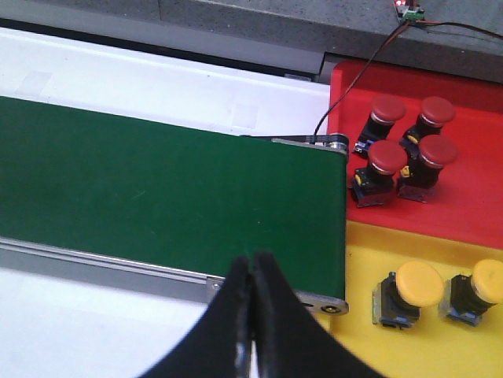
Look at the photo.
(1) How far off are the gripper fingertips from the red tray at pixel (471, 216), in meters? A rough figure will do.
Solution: 0.40 meters away.
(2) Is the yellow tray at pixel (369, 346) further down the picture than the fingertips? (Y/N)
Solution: Y.
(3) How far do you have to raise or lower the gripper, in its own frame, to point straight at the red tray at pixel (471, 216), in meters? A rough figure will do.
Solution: You'd move 0.12 meters down.
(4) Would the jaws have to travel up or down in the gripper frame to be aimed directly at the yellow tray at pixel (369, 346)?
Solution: The gripper should go down.
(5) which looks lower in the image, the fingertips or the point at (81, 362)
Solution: In the image, the point at (81, 362) appears lower than the fingertips.
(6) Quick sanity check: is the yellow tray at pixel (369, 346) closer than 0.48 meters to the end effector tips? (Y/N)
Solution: Y
